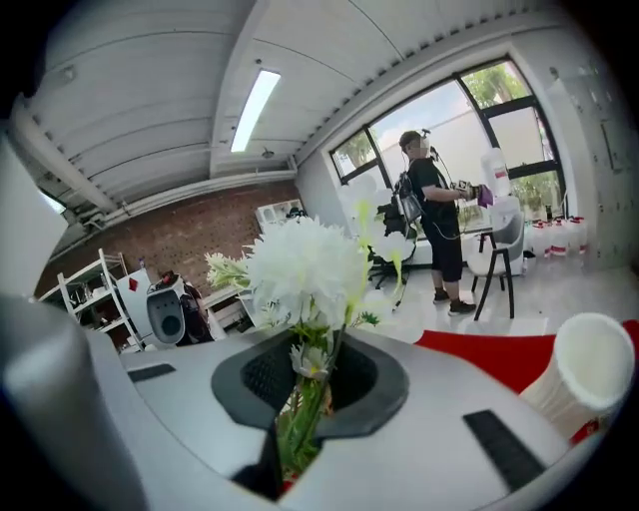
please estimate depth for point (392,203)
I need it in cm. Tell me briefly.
The distance between the lens and point (392,203) is 234.6 cm.
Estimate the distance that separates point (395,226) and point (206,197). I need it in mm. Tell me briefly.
From point (395,226) to point (206,197) it is 3481 mm.
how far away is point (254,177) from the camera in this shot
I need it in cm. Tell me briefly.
The distance from the camera to point (254,177) is 270.5 cm.
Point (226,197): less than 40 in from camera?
No
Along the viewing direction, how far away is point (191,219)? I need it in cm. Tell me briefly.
From the viewpoint of this photo, point (191,219) is 227.5 cm away.
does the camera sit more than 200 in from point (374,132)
No
